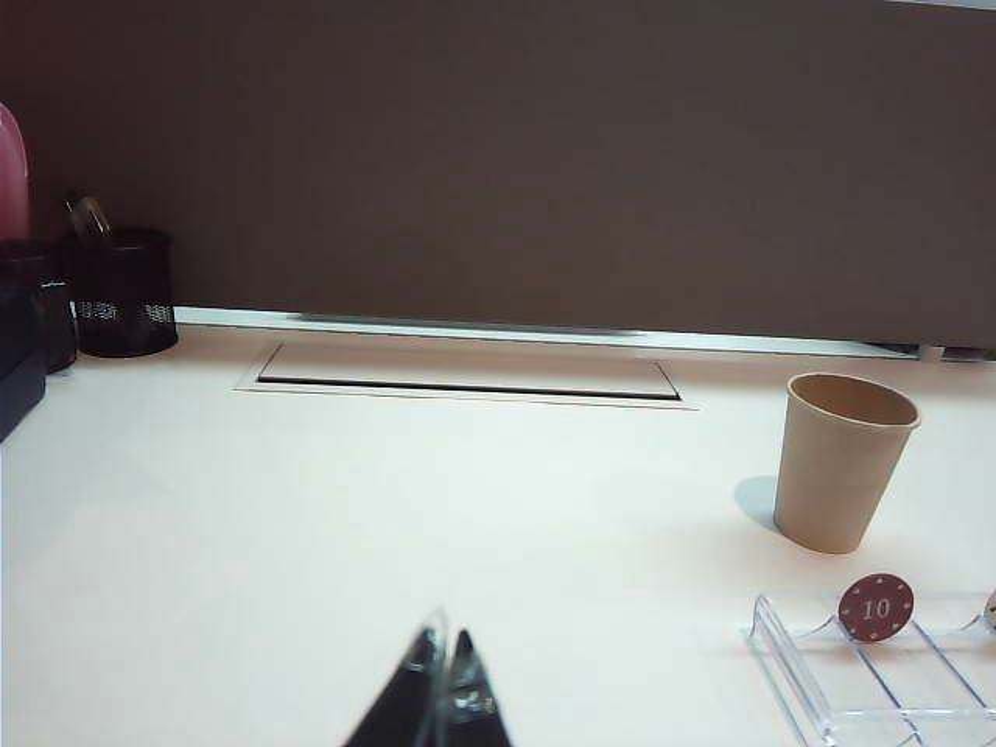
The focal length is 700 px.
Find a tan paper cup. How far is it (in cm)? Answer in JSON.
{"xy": [848, 424], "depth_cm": 39.1}
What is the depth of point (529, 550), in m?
0.41
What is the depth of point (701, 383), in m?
0.67
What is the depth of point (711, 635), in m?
0.36
